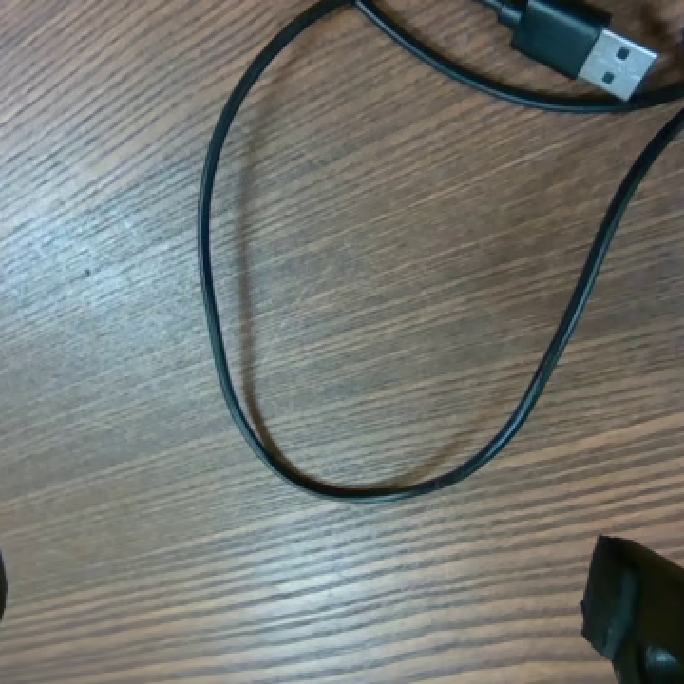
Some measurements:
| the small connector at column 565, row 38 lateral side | Right |
